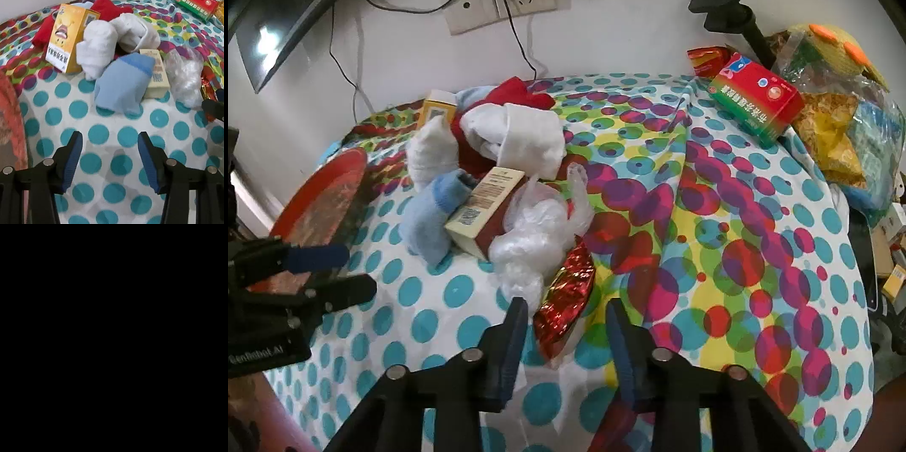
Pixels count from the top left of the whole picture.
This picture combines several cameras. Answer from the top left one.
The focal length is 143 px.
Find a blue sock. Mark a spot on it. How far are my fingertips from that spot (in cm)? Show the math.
Where the fingertips would meet: pixel (109, 133), depth: about 13.1 cm
Blue sock: pixel (124, 80), depth: about 15.0 cm
Forward = object depth - fingertip depth = 15.0 - 13.1 = 1.9 cm
Right of the fingertips: about 1.6 cm
Down from the fingertips: about -5.2 cm
Total distance = sqrt(forward^2 + right^2 + down^2) = sqrt(1.9^2 + 1.6^2 + (-5.2)^2) = 5.8 cm
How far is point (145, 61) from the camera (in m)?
0.15
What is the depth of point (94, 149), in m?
0.15
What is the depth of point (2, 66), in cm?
21.7
